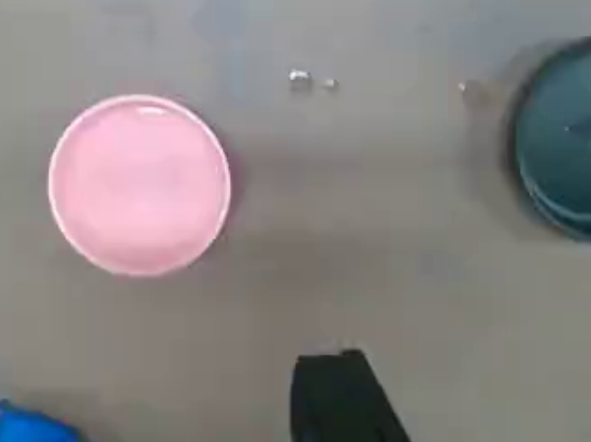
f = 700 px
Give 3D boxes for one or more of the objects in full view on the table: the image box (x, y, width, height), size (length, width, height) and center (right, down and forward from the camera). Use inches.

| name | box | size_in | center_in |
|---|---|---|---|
| pink plate | [49, 96, 183, 181] | [5.2, 5.2, 1.6] | [-4.6, -1.1, 21.1] |

